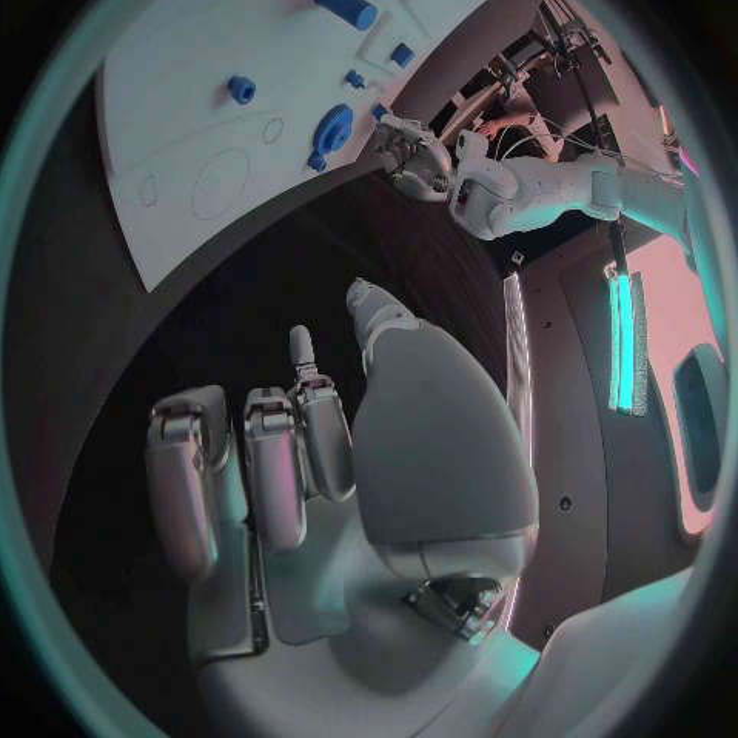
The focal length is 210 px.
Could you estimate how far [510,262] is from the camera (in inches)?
94.73

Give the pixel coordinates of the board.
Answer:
(182, 108)

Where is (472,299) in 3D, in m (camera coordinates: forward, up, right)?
(1.552, 0.453, 0.848)

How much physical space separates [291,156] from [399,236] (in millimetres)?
972

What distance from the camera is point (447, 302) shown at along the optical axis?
1.243 metres

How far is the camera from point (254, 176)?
0.162 metres

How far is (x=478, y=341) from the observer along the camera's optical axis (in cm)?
145.3

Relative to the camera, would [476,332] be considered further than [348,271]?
Yes

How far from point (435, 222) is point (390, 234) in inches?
27.02

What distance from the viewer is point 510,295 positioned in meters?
2.337

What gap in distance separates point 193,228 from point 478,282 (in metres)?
2.097

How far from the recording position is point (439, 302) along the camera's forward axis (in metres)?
1.176

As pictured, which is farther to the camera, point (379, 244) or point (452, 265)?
point (452, 265)

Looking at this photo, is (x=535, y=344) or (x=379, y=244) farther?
(x=535, y=344)

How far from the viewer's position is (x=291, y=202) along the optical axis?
0.973 ft

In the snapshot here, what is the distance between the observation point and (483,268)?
198.9 centimetres

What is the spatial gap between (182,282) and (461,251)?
77.08 inches

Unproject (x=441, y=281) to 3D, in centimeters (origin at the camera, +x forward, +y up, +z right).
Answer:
(124.7, 45.1, 46.7)
